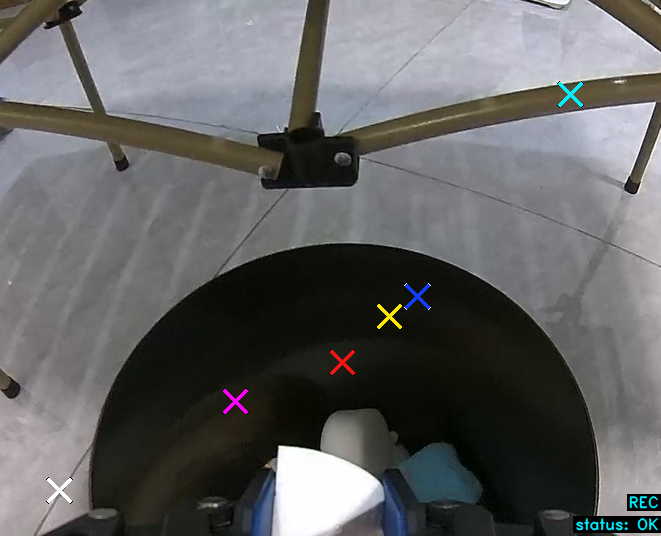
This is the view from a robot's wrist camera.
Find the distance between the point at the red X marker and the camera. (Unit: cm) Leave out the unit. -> 33.2
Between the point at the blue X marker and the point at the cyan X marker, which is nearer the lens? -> point at the cyan X marker
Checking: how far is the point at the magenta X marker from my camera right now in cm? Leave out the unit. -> 30.9
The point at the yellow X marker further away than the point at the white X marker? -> no
